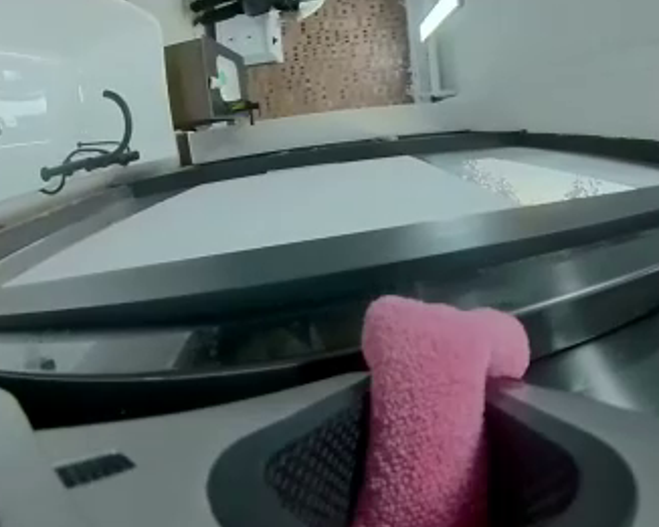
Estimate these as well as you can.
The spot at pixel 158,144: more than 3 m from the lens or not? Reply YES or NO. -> NO.
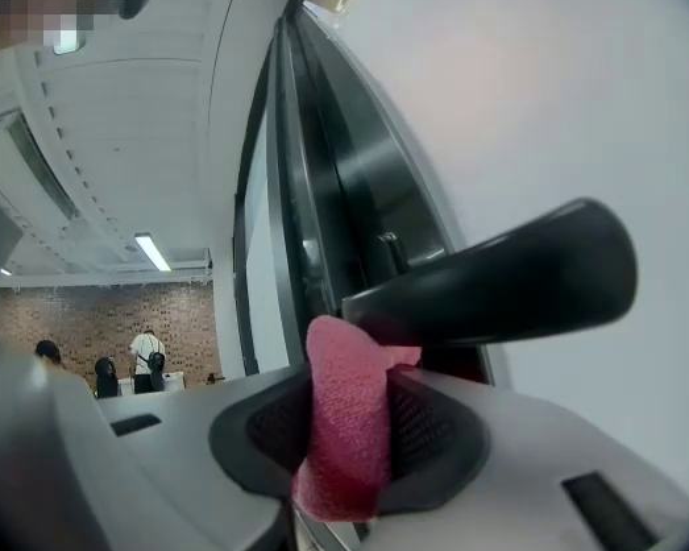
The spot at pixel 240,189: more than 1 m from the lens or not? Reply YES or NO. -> YES.
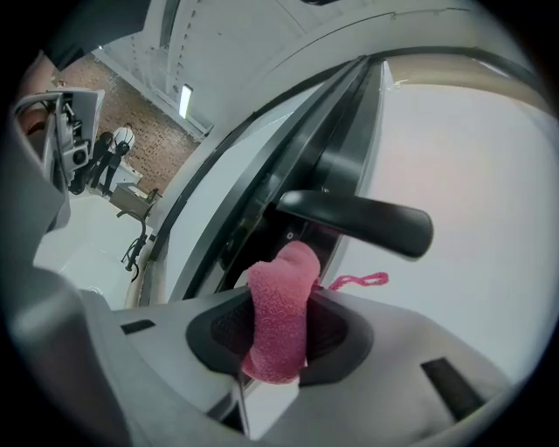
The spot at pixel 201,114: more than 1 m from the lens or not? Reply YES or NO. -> YES.
